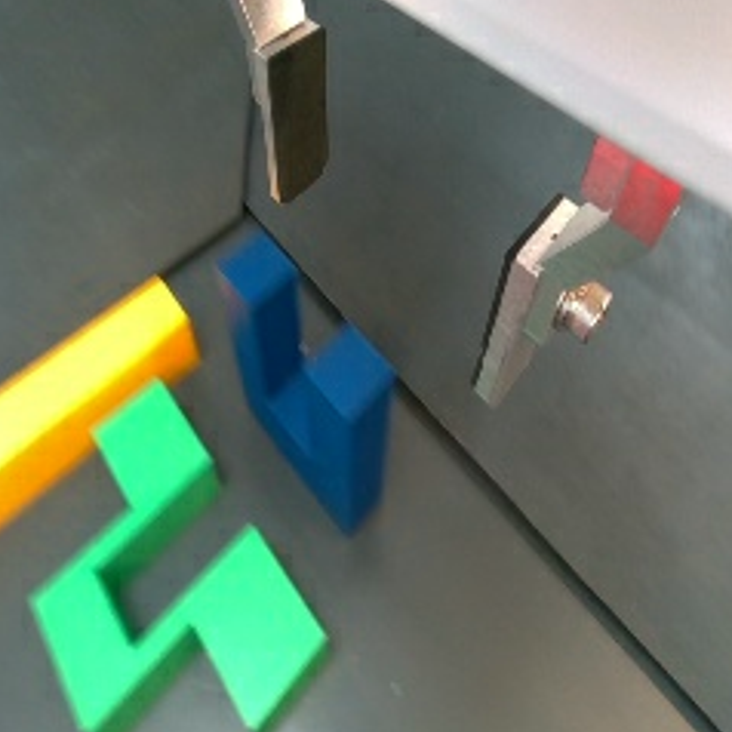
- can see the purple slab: no
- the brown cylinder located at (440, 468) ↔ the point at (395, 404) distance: no brown cylinder visible
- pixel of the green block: (259, 628)
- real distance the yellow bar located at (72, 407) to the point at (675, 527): 342 millimetres
